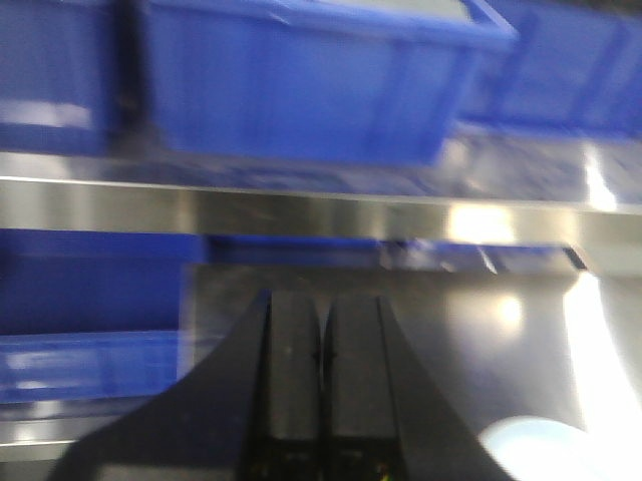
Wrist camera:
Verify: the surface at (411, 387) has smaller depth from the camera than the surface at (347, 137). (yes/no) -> yes
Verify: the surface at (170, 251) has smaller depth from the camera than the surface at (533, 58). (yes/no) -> no
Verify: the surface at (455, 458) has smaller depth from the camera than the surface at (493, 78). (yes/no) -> yes
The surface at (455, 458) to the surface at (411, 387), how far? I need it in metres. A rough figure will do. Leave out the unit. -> 0.02
